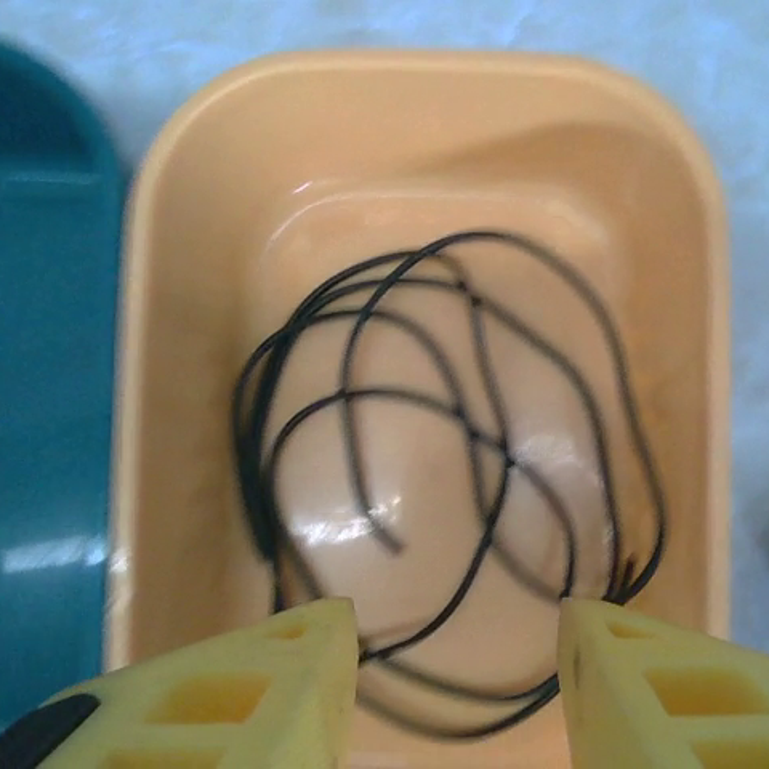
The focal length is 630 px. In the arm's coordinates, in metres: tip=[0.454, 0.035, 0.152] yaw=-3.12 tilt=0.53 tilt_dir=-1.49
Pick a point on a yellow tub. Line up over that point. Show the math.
Yellow tub: pixel (157, 321)
Spot straight below the gripper: (467, 519)
Offset right in the image: about -0.087 m
Offset up in the image: about 0.062 m
Image right, in the arm's axes = (cos(yaw), sin(yaw)) = (cos(-3.12), sin(-3.12)) = (-1.000, -0.022)
Image up, in the arm's axes = (-sin(yaw), cos(yaw)) = (0.022, -1.000)
Move = offset right * image right + offset up * image up = -0.087 * (-1.000, -0.022) + 0.062 * (0.022, -1.000) = (0.088, -0.060) m
New position = tip + move = (0.454, 0.035) + (0.088, -0.060) = (0.542, -0.025) m
Distance to move = sqrt(0.088^2 + (-0.060)^2) = 0.107 m
Lined up to begin with (within 0.02 m)? 0.107 >= 0.02, so no
